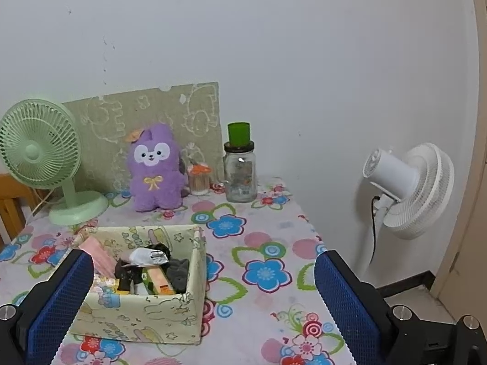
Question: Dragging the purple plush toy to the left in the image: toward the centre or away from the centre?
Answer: away from the centre

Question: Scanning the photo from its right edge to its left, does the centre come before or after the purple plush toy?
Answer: before

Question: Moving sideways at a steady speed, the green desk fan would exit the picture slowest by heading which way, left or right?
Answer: right

